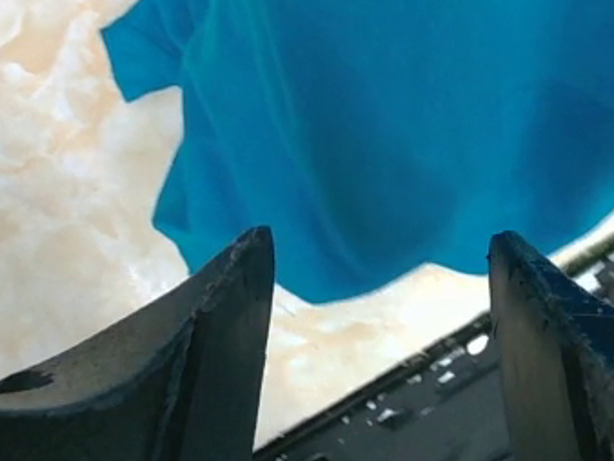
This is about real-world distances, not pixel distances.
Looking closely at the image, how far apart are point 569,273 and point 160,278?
0.21 meters

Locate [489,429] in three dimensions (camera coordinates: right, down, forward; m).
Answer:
(0.095, 0.103, 0.373)

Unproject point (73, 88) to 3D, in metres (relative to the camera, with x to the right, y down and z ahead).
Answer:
(-0.122, -0.076, 0.381)

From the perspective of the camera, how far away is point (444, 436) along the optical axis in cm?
37.6

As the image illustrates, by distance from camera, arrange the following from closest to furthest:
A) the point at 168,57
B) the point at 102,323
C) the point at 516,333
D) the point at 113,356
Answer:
the point at 113,356 → the point at 516,333 → the point at 168,57 → the point at 102,323

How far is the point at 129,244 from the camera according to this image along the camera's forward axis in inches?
15.23

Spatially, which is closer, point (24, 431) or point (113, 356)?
point (24, 431)

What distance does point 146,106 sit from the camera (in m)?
0.38

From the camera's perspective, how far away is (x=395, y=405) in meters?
0.38

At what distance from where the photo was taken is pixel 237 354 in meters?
0.12

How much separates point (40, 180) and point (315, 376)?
0.584 ft

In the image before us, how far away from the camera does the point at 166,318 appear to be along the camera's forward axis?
102mm

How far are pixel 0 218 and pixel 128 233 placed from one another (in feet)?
0.23

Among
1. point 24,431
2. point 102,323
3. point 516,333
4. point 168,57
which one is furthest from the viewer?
point 102,323

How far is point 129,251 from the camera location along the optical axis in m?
0.39

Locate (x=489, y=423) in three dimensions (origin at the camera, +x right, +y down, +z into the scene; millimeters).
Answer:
(95, 100, 373)

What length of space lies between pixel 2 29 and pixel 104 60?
0.06m

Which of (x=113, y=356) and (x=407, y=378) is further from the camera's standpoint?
(x=407, y=378)

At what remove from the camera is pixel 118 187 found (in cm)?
38.4

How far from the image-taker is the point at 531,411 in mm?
109

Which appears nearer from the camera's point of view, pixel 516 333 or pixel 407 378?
pixel 516 333

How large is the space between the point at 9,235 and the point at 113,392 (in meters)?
0.35
